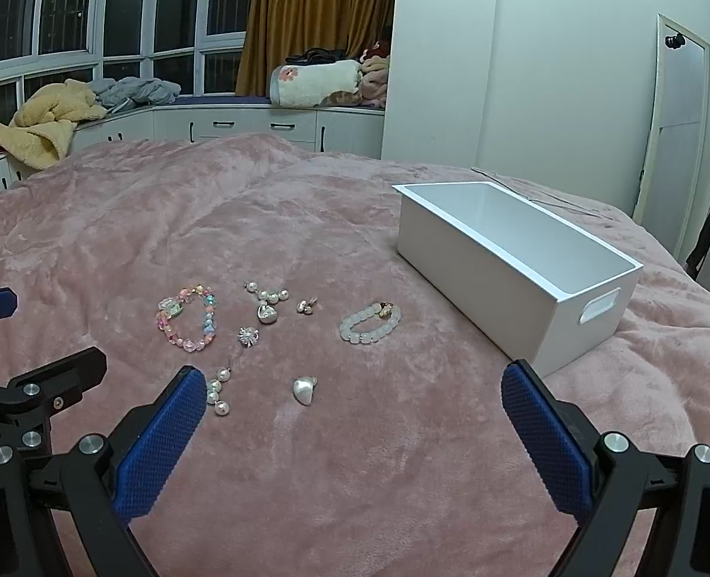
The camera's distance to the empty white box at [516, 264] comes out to 0.30 m.
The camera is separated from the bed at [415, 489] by 0.23 m.
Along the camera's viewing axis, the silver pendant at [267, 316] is 0.36 m out.
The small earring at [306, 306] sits 0.38 m from the camera.
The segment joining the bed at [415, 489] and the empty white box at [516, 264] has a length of 0.21 m.
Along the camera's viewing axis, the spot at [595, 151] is 1.24 m out.
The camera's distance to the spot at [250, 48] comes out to 1.91 m.
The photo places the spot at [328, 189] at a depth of 0.66 m.
